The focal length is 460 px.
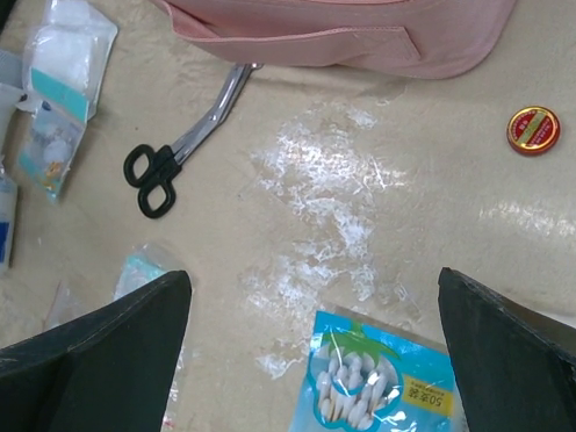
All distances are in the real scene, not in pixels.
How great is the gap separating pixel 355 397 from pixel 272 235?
116 millimetres

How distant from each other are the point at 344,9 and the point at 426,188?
109 mm

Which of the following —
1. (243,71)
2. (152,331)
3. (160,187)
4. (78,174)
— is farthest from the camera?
(78,174)

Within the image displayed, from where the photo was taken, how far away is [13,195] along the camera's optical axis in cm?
43.1

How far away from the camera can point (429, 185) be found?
0.860 feet

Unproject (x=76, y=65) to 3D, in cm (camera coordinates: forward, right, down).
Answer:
(40.2, -18.1, -12.9)

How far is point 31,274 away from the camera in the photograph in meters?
0.421

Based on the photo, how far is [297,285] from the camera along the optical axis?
0.295 metres

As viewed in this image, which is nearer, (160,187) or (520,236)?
(520,236)

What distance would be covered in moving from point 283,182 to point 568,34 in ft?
0.609

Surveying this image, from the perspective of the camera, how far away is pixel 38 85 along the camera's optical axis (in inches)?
15.99

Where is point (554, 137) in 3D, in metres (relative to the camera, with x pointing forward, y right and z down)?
(0.228, 0.138, -0.041)

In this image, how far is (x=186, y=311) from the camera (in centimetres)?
14.8

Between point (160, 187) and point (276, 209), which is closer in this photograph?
point (276, 209)

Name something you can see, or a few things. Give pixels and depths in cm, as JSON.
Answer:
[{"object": "cotton-swab packet", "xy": [371, 416], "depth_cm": 24.8}]

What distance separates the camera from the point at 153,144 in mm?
369

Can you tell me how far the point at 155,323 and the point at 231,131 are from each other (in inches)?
9.15

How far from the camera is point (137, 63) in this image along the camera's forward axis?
0.389 meters
